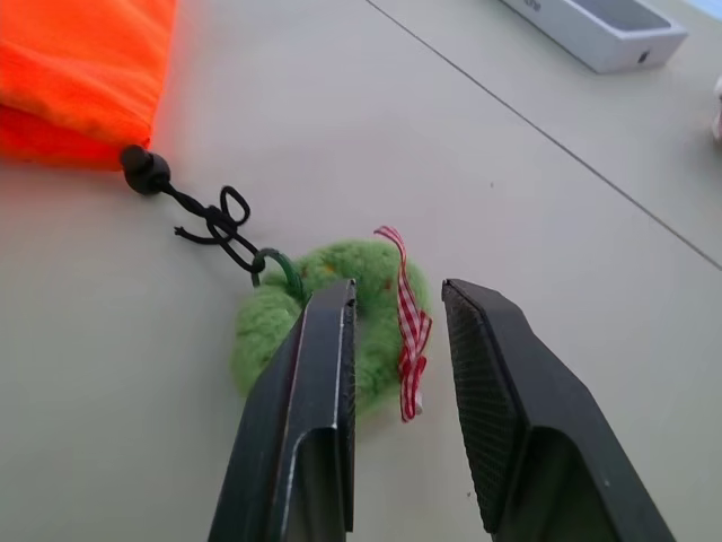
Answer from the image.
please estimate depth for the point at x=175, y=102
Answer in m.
0.216 m
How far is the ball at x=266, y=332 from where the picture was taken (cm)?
12.7 cm
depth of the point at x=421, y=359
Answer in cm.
13.7 cm
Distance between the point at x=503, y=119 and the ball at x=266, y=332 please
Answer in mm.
210 mm
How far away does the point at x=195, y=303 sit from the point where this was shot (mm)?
150 mm
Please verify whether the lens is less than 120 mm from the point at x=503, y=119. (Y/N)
N
